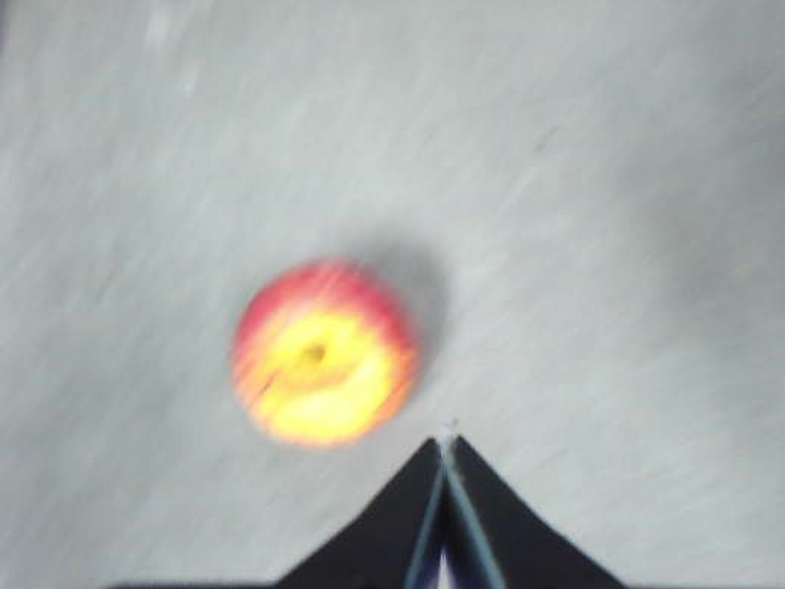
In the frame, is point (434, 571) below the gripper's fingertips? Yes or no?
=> yes
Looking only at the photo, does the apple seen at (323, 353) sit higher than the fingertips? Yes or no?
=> yes
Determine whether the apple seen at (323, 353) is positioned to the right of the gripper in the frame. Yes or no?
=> no
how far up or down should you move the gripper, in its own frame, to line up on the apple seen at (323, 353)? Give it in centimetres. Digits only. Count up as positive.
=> -3.6
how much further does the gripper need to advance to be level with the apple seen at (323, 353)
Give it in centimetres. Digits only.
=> 13.0
